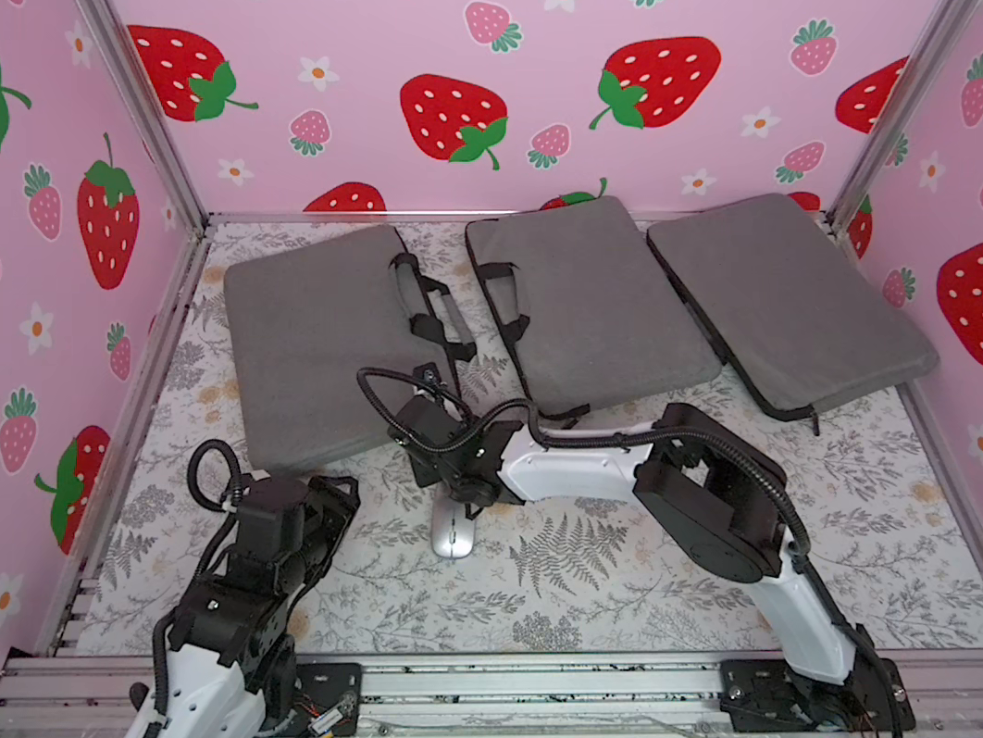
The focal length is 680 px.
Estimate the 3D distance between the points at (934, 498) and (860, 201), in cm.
54.3
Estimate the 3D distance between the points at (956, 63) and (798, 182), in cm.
30.3
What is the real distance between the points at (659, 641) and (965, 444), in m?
0.534
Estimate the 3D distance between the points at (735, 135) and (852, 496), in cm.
59.3
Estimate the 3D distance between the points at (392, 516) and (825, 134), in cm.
92.6
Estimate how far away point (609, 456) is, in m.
0.583
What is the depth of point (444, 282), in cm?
114.2
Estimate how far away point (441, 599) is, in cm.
82.6
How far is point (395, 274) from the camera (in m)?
1.072
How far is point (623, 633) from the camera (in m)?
0.802
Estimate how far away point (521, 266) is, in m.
1.107
